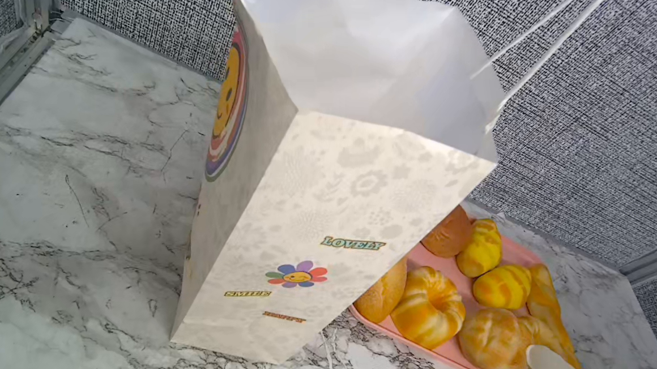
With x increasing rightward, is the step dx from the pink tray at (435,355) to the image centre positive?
no

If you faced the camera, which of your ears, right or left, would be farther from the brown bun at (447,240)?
right

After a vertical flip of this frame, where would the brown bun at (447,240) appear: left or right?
right

